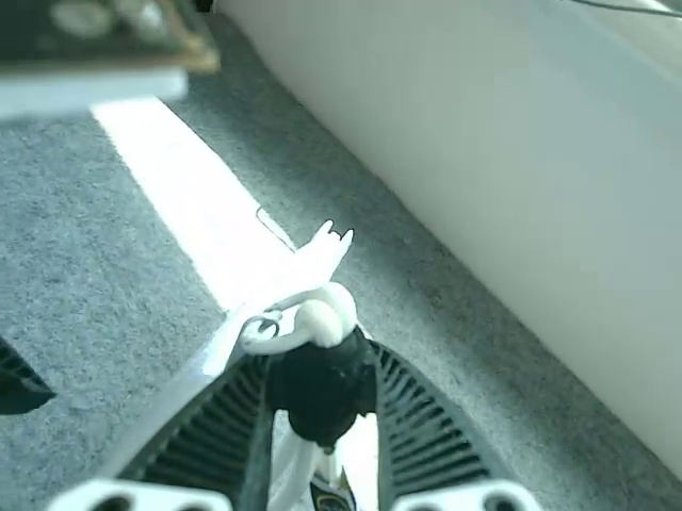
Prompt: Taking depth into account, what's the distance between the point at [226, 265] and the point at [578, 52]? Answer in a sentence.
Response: The actual distance between the point at [226, 265] and the point at [578, 52] is close to 0.307 metres.

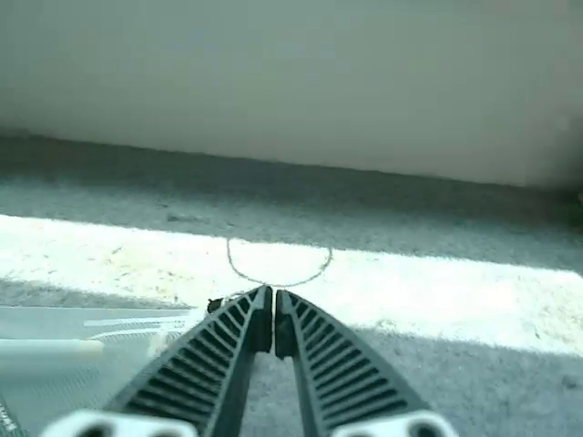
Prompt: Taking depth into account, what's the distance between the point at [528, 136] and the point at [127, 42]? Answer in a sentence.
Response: The actual distance between the point at [528, 136] and the point at [127, 42] is close to 0.440 metres.

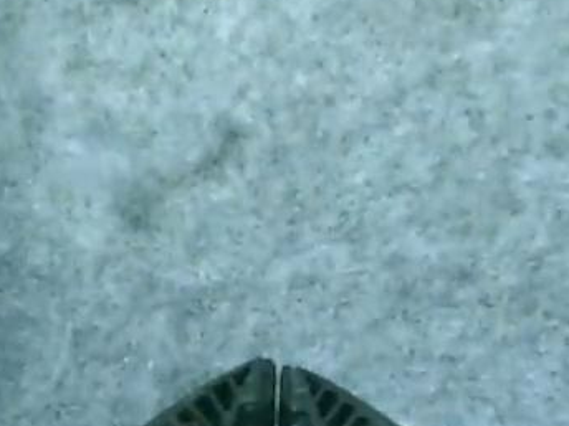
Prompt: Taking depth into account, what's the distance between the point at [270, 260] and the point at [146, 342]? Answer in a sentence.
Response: The actual distance between the point at [270, 260] and the point at [146, 342] is close to 0.028 metres.

